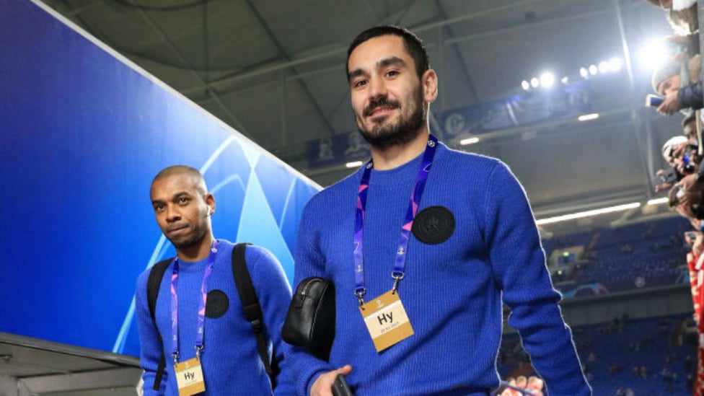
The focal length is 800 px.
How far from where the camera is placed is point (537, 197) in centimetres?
1612

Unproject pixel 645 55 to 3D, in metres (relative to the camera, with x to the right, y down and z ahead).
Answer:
(4.38, -2.13, 12.00)

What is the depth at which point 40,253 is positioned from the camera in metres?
2.83

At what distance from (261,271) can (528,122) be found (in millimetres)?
10115

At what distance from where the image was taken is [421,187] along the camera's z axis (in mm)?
1583

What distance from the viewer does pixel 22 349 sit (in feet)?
9.70

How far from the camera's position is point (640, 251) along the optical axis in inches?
716

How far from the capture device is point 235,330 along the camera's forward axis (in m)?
2.61

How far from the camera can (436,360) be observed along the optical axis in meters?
1.44

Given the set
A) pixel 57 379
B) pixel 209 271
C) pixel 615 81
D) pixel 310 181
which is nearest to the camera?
pixel 209 271

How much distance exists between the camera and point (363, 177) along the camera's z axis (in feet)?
5.50

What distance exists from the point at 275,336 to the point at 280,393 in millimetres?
184

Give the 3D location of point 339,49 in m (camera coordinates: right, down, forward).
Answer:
(-0.21, -2.47, 13.37)

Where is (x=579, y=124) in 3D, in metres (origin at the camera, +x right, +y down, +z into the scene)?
(3.55, -1.15, 12.55)

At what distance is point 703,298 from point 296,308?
4284 millimetres

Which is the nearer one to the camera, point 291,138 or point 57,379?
point 57,379

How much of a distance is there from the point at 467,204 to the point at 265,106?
1331 centimetres

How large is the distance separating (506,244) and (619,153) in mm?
14542

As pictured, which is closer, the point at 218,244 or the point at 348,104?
the point at 218,244

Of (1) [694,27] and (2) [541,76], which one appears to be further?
(2) [541,76]

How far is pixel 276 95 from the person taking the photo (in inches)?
571

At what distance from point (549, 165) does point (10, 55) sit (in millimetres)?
13814

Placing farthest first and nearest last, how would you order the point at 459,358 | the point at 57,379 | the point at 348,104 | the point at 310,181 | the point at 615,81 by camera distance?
the point at 348,104 → the point at 615,81 → the point at 310,181 → the point at 57,379 → the point at 459,358
